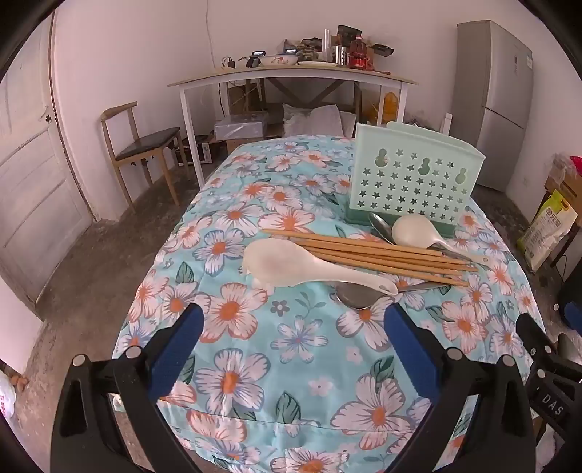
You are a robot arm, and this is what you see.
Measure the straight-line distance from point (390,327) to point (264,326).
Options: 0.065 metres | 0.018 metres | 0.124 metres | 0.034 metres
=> 0.124 metres
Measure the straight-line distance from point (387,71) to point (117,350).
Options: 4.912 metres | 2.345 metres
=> 2.345 metres
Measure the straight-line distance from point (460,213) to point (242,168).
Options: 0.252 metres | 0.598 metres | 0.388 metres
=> 0.388 metres
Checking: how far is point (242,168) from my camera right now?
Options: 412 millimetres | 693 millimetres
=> 412 millimetres
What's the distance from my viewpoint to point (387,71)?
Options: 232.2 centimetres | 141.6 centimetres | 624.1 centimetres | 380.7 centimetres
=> 141.6 centimetres
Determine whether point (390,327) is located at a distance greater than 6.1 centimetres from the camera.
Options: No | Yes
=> Yes
